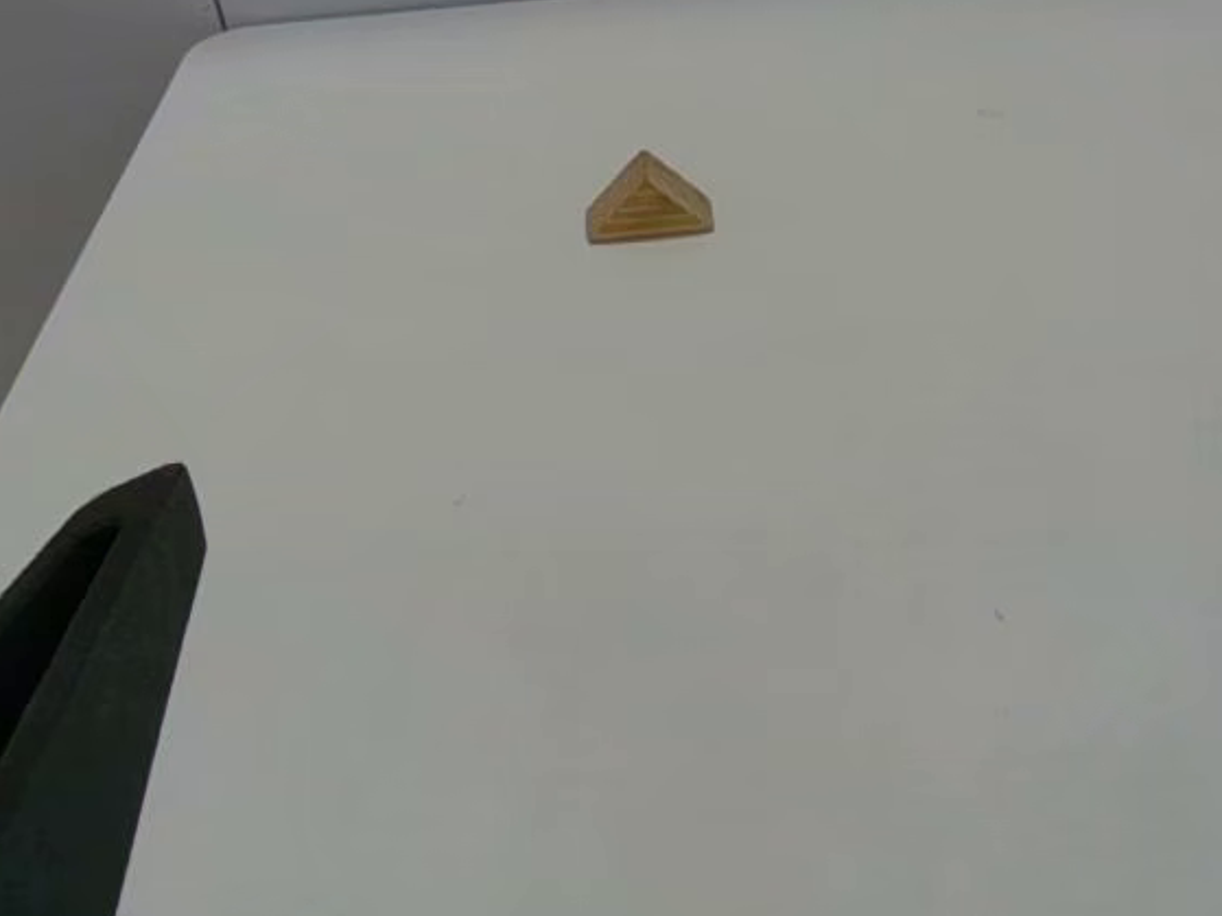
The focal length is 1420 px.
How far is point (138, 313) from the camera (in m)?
0.526
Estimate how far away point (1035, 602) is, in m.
0.385
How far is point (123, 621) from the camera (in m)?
0.097
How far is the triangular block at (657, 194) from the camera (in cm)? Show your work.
True size ≈ 4.0 cm
Edge pixels: (593, 199), (699, 192)
Size in pixels = √((699 − 593)² + (199 − 192)²) = 106 px
Depth = focal length × true size / size in pixels = 1420 × 4.0 / 106 = 53.6 cm
